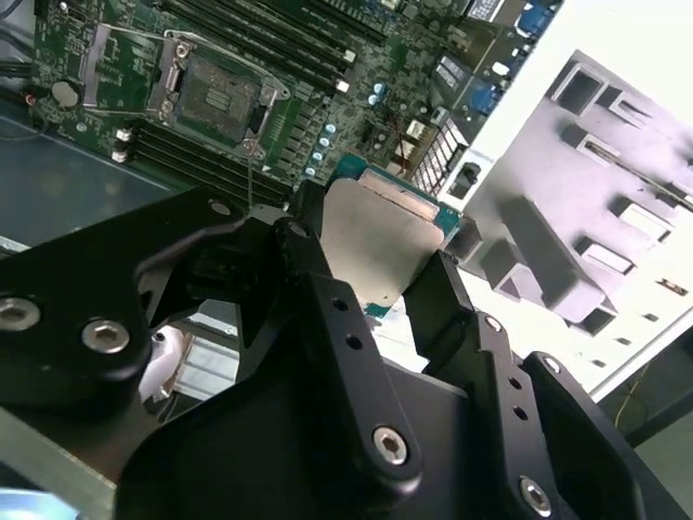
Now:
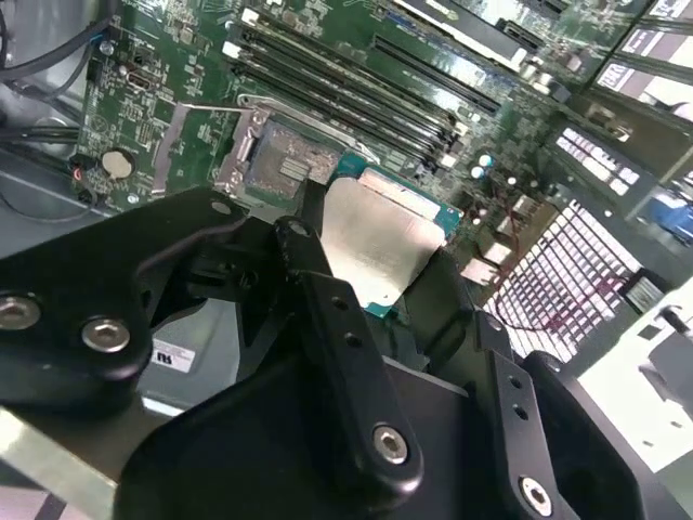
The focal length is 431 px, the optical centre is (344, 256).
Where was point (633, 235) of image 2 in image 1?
[468, 126]
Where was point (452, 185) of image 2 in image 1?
[355, 114]
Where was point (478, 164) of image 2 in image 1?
[373, 92]
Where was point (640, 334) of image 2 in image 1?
[451, 192]
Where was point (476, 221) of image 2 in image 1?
[377, 146]
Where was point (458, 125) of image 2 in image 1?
[347, 52]
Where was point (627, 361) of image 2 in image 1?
hidden
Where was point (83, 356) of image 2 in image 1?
on the gripper
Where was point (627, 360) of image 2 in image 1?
hidden
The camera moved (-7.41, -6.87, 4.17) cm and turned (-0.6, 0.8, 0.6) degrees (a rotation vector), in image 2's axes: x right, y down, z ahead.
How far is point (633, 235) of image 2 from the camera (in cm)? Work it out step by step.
Same point in image 1: (468, 126)
Lens distortion: small
Corrected for the turn = (468, 126) rotated by (0.6, -0.8, -0.6) degrees = (461, 120)
Parallax in x = 461 − 633 = -172 px
Pixels from centre = 461 − 344 = 117 px
Depth = (focal length × move right − pixels from centre × move ahead) / parallax = (431 × (-7.41) − 117 × 4.17) / (-172) = (-3193.71 − 487.89) / (-172) = -3681.6 / (-172) = 21.4 cm
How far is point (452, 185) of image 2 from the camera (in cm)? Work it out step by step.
Same point in image 1: (355, 114)
Lens distortion: small
Corrected for the turn = (355, 114) rotated by (0.6, -0.8, -0.6) degrees = (347, 109)
Parallax in x = 347 − 452 = -105 px
Pixels from centre = 347 − 344 = 3 px
Depth = (focal length × move right − pixels from centre × move ahead) / parallax = (431 × (-7.41) − 3 × 4.17) / (-105) = (-3193.71 − 12.51) / (-105) = -3206.22 / (-105) = 30.5 cm
